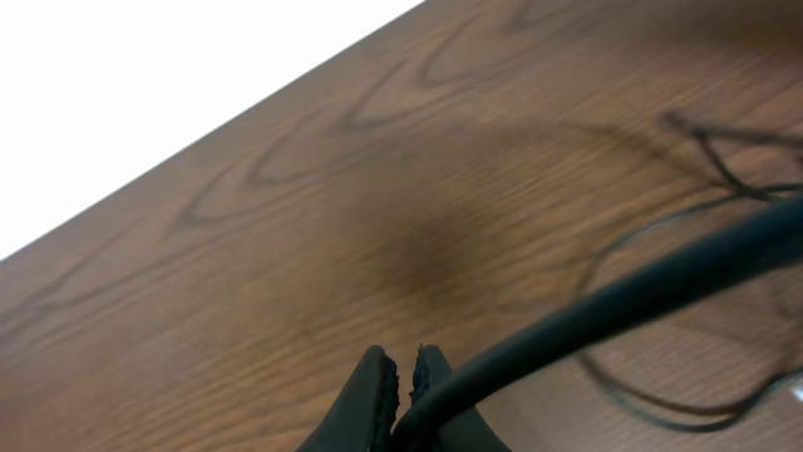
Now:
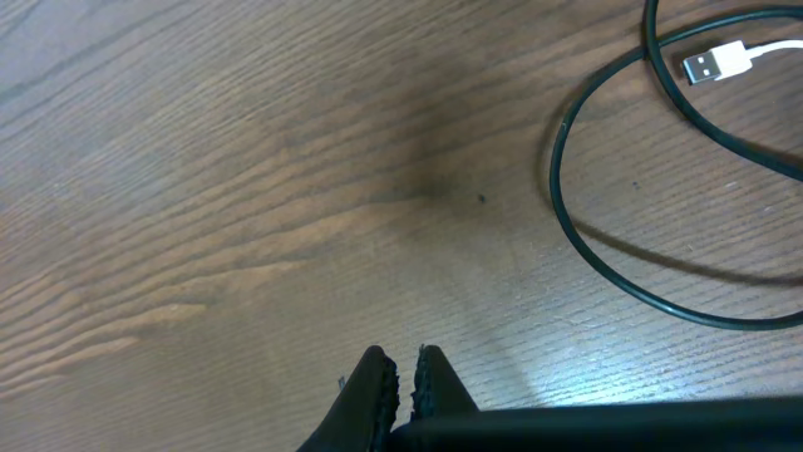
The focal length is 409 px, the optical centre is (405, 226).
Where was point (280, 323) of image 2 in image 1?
out of view
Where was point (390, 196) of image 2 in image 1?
hidden
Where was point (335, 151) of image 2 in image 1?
[340, 338]
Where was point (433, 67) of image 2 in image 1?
[408, 277]
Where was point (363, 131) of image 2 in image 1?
[360, 323]
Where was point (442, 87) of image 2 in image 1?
[414, 291]
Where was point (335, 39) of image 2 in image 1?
[341, 258]
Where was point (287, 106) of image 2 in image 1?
[306, 305]
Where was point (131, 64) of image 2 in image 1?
[189, 275]
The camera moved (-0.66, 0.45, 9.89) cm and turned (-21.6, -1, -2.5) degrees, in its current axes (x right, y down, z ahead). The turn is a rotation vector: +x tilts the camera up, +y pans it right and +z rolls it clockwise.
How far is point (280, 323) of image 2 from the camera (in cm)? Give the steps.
In image 1: out of view, so can't triangulate
Depth by eye ≈ 24.3 cm
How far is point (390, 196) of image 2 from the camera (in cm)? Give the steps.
In image 1: hidden, so can't triangulate
Depth by eye ≈ 22.8 cm
